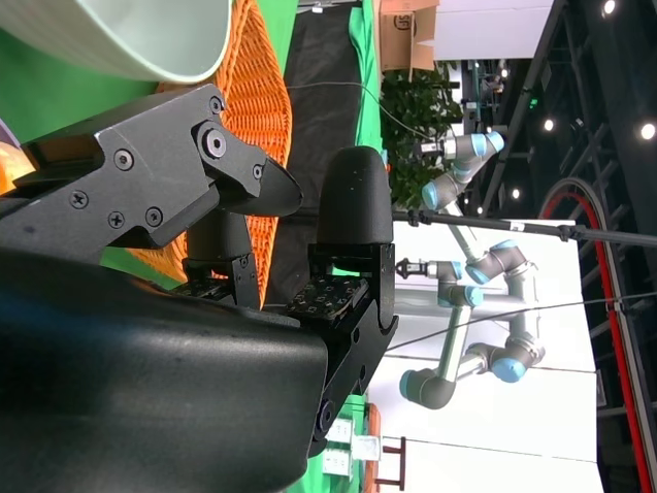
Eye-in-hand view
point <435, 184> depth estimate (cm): 166.6
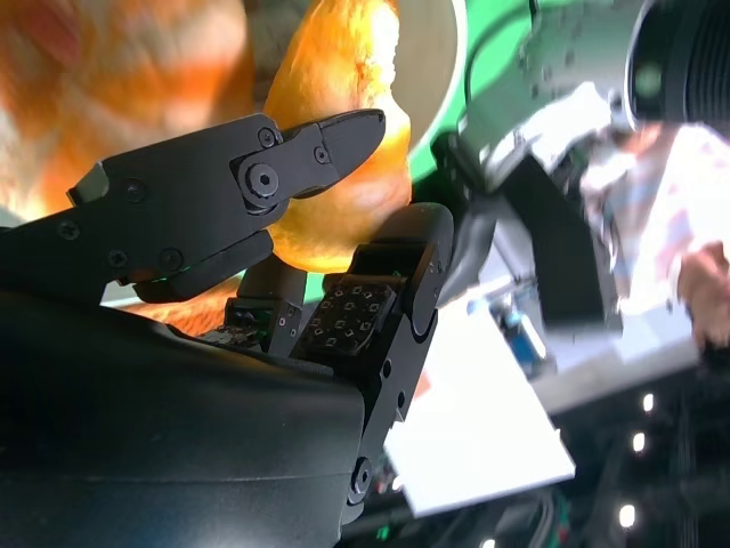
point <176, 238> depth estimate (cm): 7.4
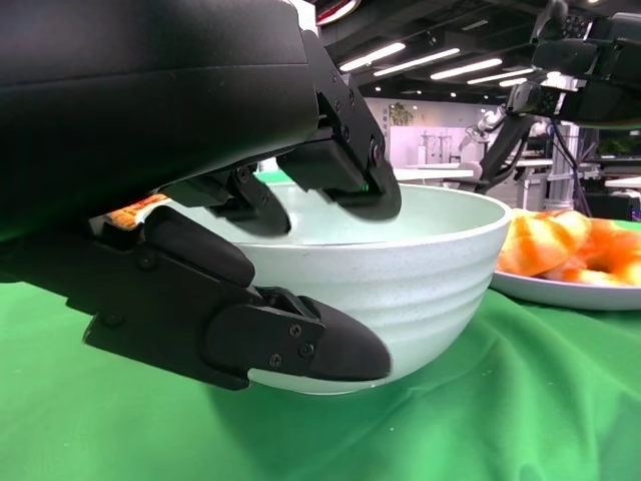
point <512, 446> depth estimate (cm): 16.1
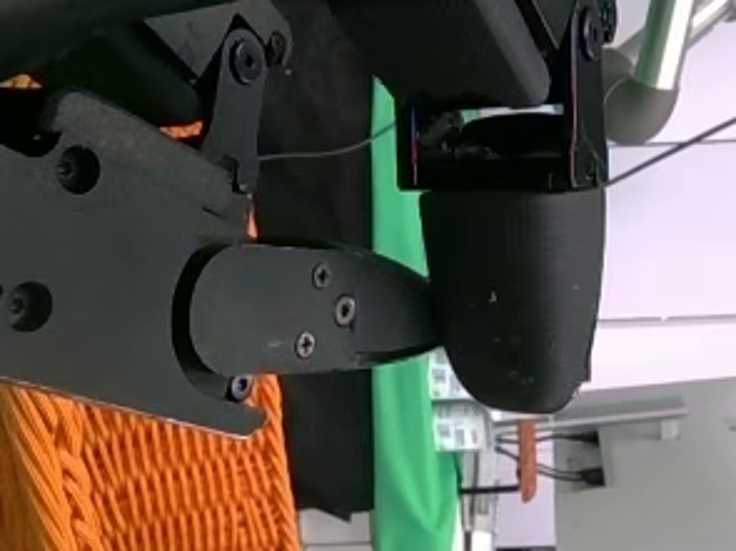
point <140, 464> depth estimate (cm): 44.5
